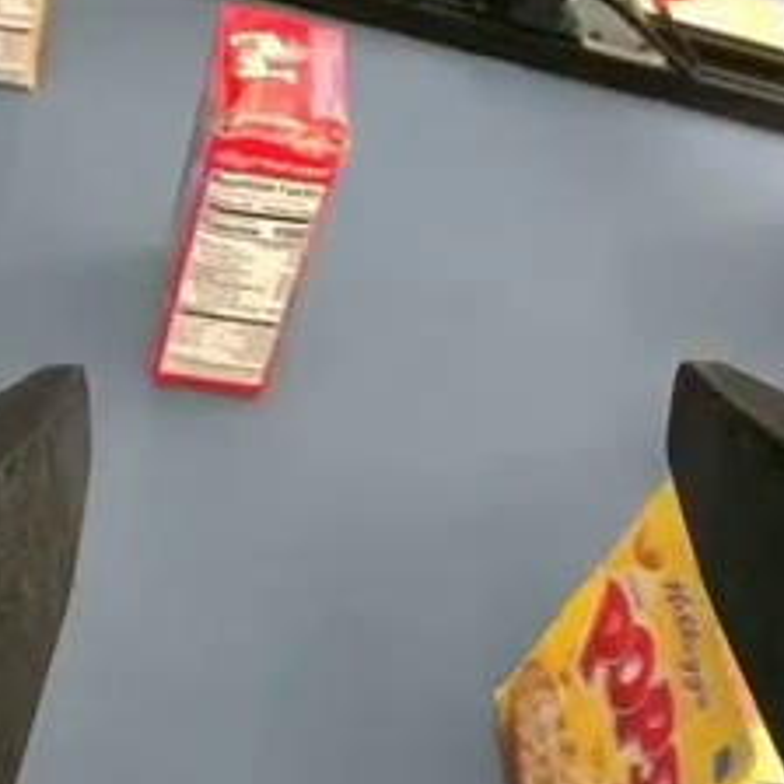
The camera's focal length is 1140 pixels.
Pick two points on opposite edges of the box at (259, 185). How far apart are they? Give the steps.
Real size ≈ 13.7 cm
Opposite edges: (214, 391), (297, 18)
Apparent size = √((297 − 214)² + (391 − 18)²) = 382 px
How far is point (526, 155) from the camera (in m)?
0.605
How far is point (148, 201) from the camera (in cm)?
49.6
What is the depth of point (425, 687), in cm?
35.8
